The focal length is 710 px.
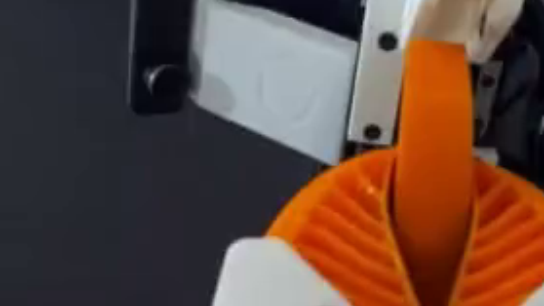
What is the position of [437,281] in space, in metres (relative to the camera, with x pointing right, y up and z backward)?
(0.040, -0.031, -0.168)

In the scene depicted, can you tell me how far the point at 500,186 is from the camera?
0.169 meters

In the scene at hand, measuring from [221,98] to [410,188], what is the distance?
0.202 metres

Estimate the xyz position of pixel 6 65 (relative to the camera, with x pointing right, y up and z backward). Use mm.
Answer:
(-1007, 346, -3015)

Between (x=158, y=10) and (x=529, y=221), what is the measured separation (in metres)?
0.243

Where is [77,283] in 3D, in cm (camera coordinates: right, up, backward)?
(-60.1, -41.3, -244.3)

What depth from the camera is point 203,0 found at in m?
0.356

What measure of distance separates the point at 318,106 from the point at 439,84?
0.485 ft

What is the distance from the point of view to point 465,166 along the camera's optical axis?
171 millimetres

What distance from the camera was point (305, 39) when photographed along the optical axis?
32.5 centimetres

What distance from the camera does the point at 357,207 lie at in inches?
6.69

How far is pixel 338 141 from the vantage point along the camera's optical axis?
1.059 feet

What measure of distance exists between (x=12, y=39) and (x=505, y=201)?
3161 millimetres

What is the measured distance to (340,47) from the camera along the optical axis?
0.316 m

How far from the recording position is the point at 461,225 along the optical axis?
16.8 centimetres

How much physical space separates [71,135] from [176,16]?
2.537 metres

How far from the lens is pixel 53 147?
277.5cm

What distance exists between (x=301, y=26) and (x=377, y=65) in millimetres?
66
